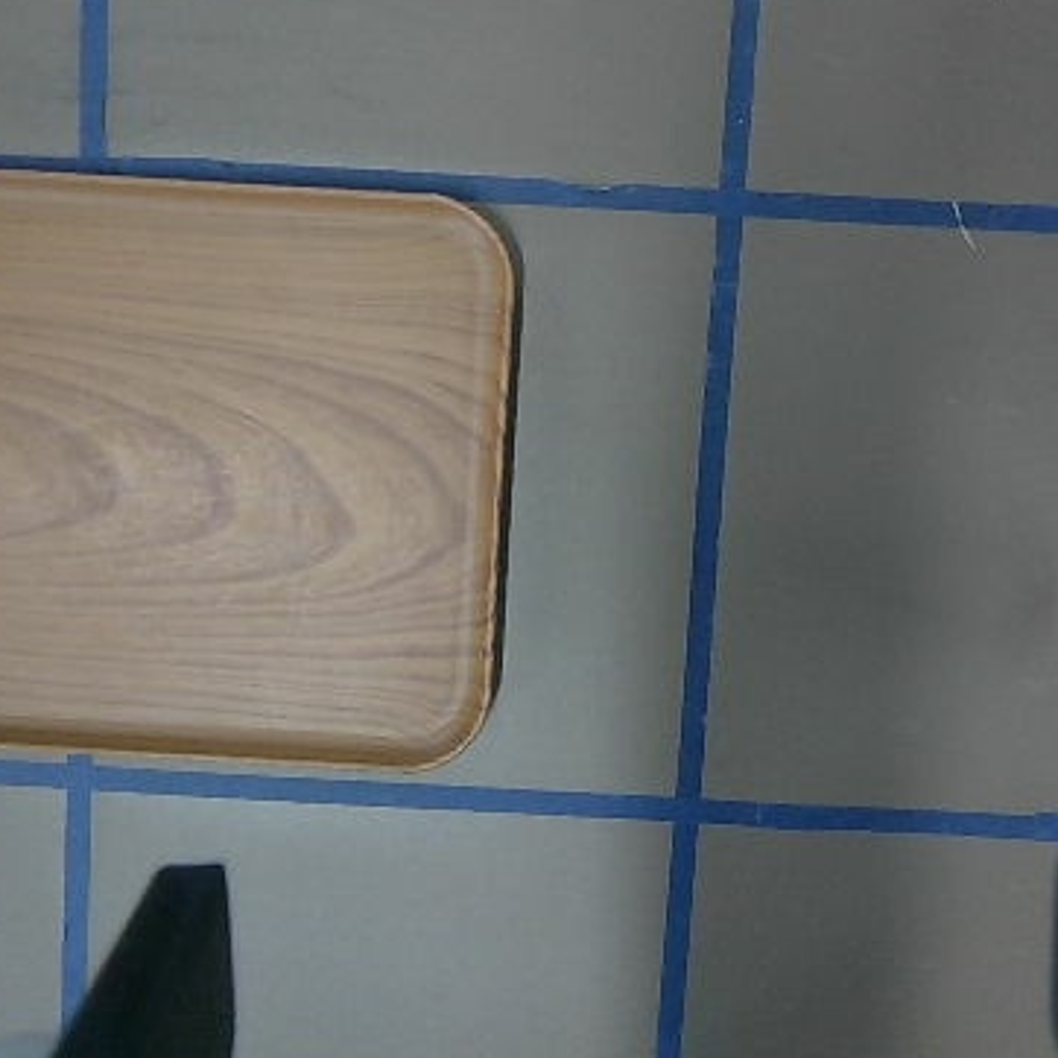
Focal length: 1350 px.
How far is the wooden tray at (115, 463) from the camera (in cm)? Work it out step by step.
Real size ≈ 22.2 cm
Edges: (77, 743), (111, 180)
Size in the image = sqrt((111 - 77)^2 + (743 - 180)^2) = 564 px
Distance from the camera = focal length * real size / size in the image = 1350 * 22.2 / 564 = 53.1 cm
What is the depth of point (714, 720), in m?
0.538
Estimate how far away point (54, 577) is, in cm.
53.2
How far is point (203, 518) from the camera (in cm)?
53.0
